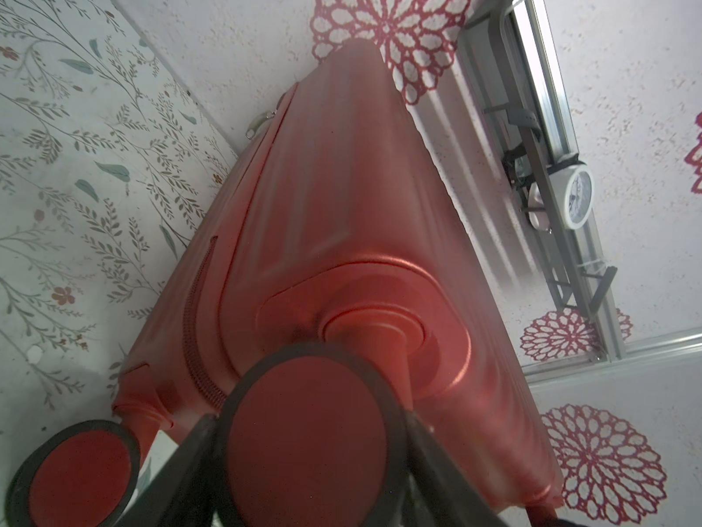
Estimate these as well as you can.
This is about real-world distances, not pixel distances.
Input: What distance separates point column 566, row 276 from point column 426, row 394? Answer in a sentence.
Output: I get 47.9 cm.
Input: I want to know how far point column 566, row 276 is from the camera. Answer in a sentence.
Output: It's about 51.0 cm away.
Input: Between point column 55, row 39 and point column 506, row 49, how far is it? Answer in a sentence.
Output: It's about 44.8 cm.
